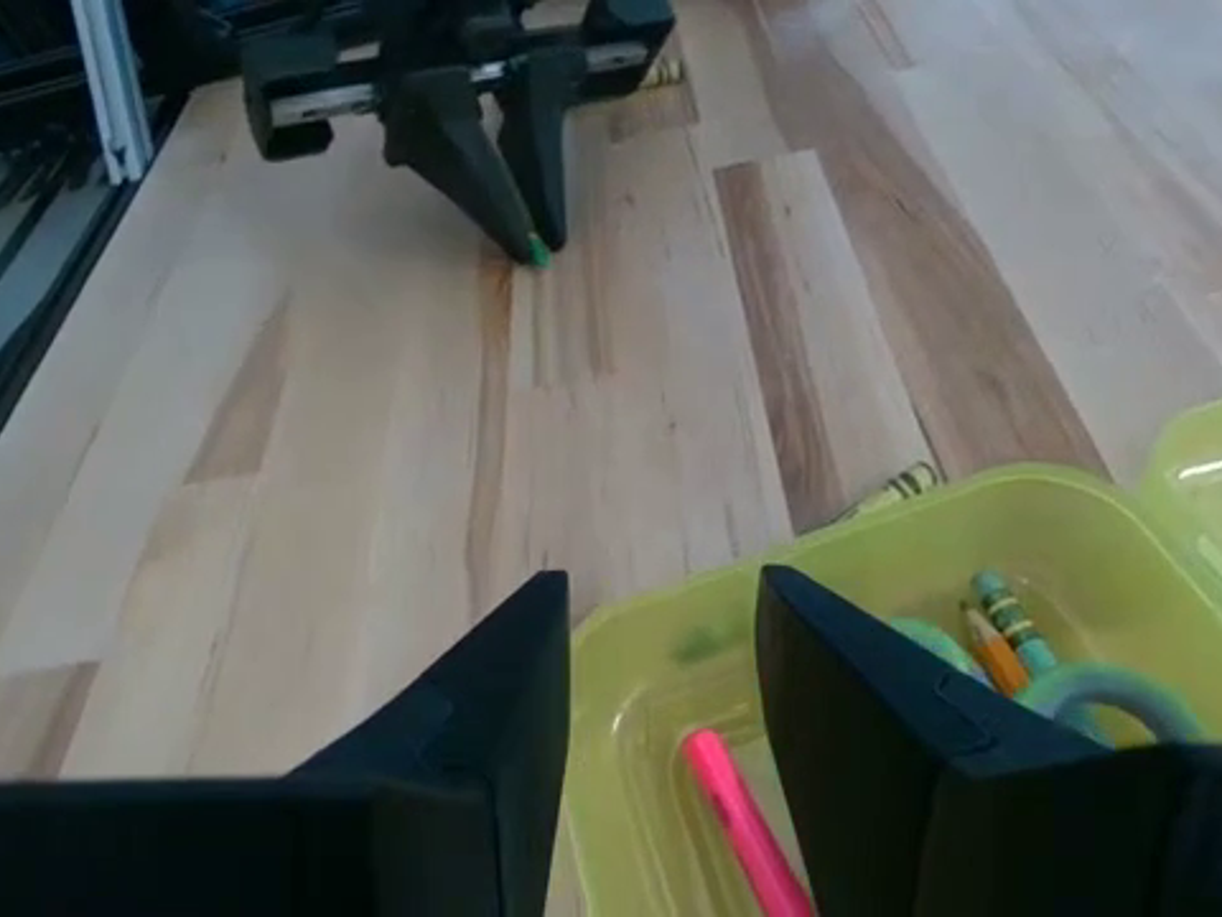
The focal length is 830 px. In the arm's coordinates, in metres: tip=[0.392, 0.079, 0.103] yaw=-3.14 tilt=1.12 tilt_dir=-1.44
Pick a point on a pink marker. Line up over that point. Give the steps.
Pink marker: at (765, 867)
Spot straight below the gripper: (742, 838)
Gap right in the picture ≈ 0.004 m
Gap up in the picture ≈ -0.006 m
Picture right, in the arm's axes = (cos(yaw), sin(yaw)) = (cos(-3.14), sin(-3.14)) = (-1.000, -0.002)
Picture up, in the arm's axes = (-sin(yaw), cos(yaw)) = (0.002, -1.000)
Move = gap right × picture right + gap up × picture up = 0.004 × (-1.000, -0.002) + (-0.006) × (0.002, -1.000) = (-0.004, 0.006) m
Goal = tip + move = (0.392, 0.079) + (-0.004, 0.006) = (0.388, 0.085) m
Distance to move = √((-0.004)² + 0.006²) = 0.007 m
Lined up before the move (within 0.02 m)? 0.007 < 0.02, so yes
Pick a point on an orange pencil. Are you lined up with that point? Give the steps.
Orange pencil: at (999, 661)
Spot straight below the gripper: (742, 838)
Gap right in the picture ≈ 0.064 m
Gap up in the picture ≈ 0.036 m
Picture right, in the arm's axes = (cos(yaw), sin(yaw)) = (cos(-3.14), sin(-3.14)) = (-1.000, -0.002)
Picture up, in the arm's axes = (-sin(yaw), cos(yaw)) = (0.002, -1.000)
Move = gap right × picture right + gap up × picture up = 0.064 × (-1.000, -0.002) + 0.036 × (0.002, -1.000) = (-0.064, -0.036) m
Goal = tip + move = (0.392, 0.079) + (-0.064, -0.036) = (0.328, 0.043) m
Distance to move = √((-0.064)² + (-0.036)²) = 0.073 m
Lined up (within 0.02 m)? 0.073 ≥ 0.02, so no
